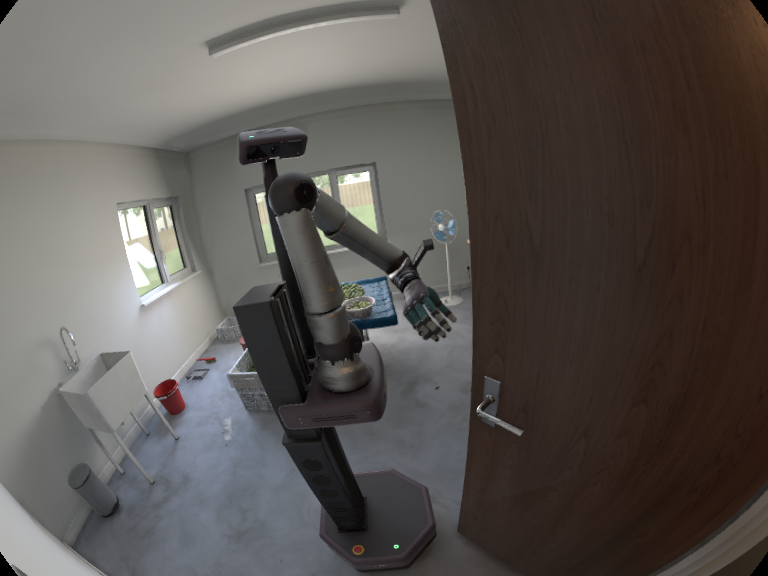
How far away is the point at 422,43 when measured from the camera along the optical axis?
1.591 m

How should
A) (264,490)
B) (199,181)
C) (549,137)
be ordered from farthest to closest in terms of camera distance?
1. (199,181)
2. (264,490)
3. (549,137)

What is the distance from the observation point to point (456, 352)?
8.255 ft

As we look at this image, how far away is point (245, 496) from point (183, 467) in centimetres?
64.6

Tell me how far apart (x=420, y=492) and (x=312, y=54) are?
2.843 meters

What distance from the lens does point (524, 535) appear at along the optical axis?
1.998 ft

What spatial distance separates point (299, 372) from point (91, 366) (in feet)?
7.179

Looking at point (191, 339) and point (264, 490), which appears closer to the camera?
point (264, 490)

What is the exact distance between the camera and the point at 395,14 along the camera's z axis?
3.626ft

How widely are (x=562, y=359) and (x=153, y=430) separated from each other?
2.994 meters

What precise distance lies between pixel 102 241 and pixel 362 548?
2995 mm

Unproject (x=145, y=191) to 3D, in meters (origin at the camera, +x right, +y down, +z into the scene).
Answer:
(-2.678, -1.084, 2.218)

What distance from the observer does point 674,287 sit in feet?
0.785

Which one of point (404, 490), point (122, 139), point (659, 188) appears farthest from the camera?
point (122, 139)

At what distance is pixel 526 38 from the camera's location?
0.272 metres

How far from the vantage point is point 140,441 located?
1560 mm

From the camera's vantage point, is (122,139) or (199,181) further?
(199,181)

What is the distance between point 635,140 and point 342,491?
112.3 cm

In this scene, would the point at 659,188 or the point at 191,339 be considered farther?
the point at 191,339

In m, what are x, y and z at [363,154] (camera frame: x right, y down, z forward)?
(-0.262, -1.703, 3.302)

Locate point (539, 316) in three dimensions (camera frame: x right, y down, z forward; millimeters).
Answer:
(276, 51, 444)

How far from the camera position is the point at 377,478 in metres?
1.146

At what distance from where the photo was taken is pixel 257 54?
4.421 feet
